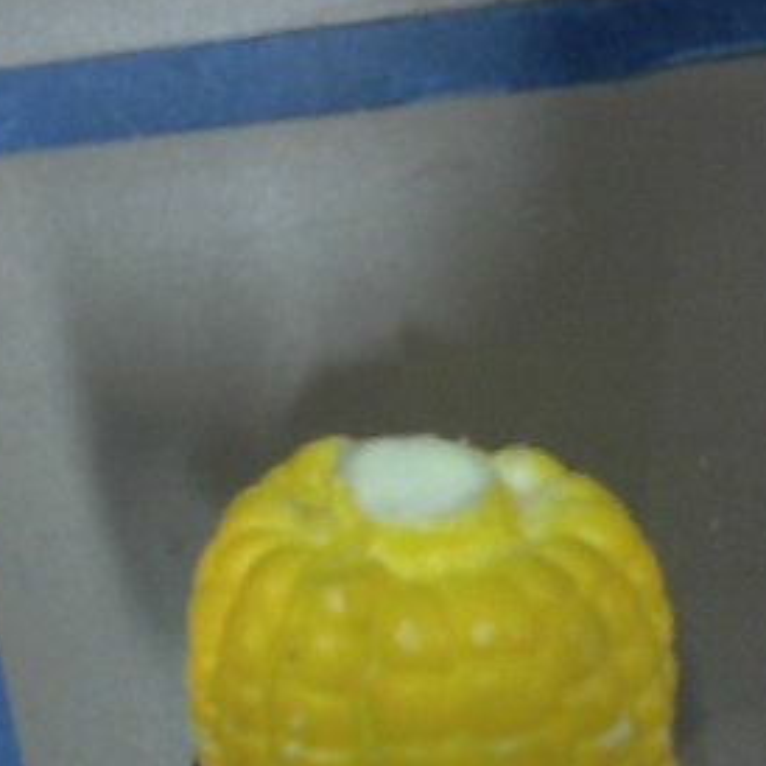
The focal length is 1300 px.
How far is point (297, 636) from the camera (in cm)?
11.5
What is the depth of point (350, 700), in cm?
11.4
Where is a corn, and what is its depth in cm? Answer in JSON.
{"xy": [431, 672], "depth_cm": 11.2}
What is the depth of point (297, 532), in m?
0.120
